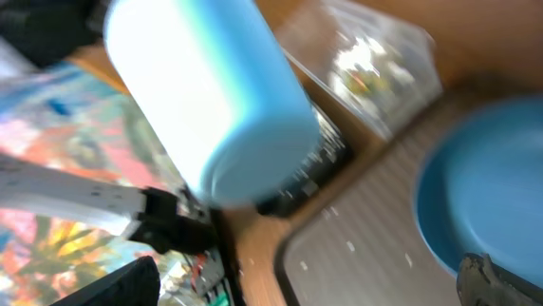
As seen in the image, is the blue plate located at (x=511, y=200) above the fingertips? Yes
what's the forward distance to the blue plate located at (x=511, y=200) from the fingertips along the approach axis About 8.2 inches
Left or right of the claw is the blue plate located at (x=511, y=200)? Right
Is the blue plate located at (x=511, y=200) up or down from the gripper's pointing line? Down
